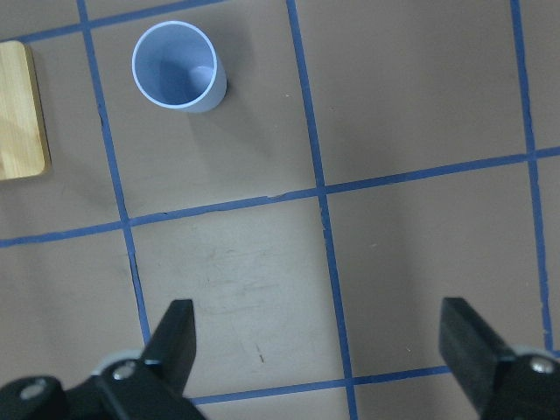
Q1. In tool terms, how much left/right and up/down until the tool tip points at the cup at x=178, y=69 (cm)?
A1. 14.0 centimeters left, 12.9 centimeters up

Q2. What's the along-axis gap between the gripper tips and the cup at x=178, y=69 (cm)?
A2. Around 32.6 centimeters

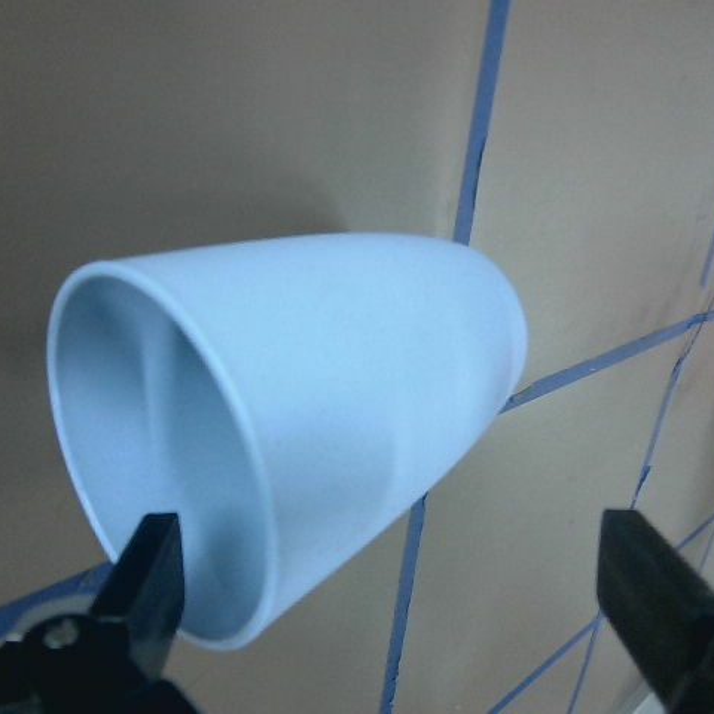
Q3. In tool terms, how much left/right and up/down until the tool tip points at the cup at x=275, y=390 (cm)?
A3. 2.2 centimeters left, 3.9 centimeters up

